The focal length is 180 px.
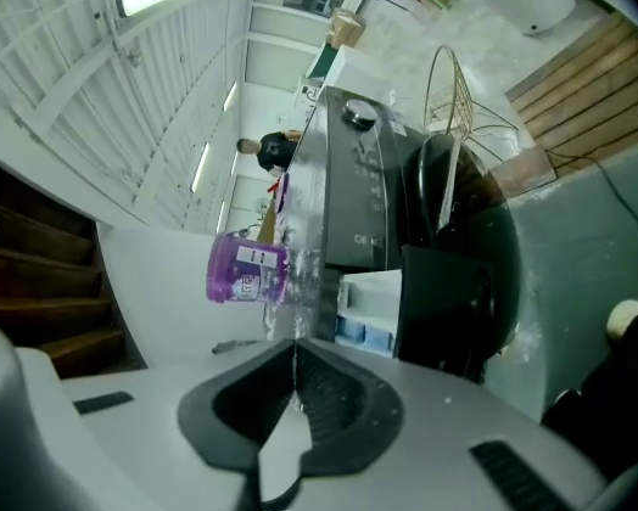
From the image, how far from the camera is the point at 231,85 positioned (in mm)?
3302

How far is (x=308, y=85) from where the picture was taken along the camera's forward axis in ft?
12.498

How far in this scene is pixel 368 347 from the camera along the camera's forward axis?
209 millimetres

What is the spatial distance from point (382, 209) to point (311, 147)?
210 millimetres

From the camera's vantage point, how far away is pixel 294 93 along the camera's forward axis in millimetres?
4087

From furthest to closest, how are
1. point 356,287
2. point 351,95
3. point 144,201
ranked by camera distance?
1. point 144,201
2. point 351,95
3. point 356,287

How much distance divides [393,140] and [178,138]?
3490 millimetres

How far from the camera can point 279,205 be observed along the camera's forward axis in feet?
2.088

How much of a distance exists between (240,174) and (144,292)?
5.312 m

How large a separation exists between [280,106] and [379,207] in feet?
20.063

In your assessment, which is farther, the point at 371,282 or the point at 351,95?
the point at 351,95

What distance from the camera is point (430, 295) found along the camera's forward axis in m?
0.112

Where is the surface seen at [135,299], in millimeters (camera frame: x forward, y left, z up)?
(1054, 1480, -388)

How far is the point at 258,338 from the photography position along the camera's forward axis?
140.2 cm

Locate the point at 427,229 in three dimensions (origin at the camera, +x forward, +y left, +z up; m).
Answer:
(0.239, -0.152, 0.035)

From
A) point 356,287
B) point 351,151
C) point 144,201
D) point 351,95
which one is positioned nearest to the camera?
point 356,287

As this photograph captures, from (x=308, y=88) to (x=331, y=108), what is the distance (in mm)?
5560

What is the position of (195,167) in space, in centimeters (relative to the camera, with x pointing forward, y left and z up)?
(307.2, 254.7, 185.6)

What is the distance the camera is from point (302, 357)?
95mm

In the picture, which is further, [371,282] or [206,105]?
[206,105]

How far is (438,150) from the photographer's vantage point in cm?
28.6

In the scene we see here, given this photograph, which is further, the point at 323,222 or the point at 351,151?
the point at 351,151

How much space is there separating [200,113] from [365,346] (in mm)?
4367
